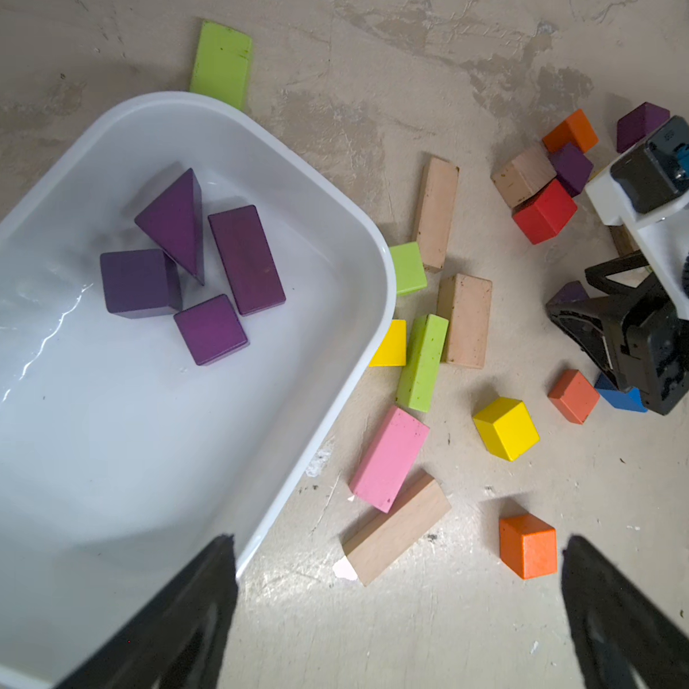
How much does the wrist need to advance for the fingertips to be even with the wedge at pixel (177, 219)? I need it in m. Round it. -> About 0.15 m, forward only.
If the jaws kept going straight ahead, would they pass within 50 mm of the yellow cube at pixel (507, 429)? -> Nope.
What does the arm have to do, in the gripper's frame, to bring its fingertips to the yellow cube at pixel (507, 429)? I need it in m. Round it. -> It's 0.07 m to the right, 0.09 m down and 0.15 m forward in the gripper's frame.
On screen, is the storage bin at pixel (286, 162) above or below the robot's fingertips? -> In the image, the storage bin at pixel (286, 162) is above the robot's fingertips.
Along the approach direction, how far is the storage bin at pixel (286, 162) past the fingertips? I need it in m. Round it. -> 0.15 m or so.
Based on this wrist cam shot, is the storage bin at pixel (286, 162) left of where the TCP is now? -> Yep.
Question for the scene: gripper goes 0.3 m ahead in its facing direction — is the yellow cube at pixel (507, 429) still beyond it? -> Nope.
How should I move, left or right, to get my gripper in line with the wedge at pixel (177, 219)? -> It's left for the wedge at pixel (177, 219).
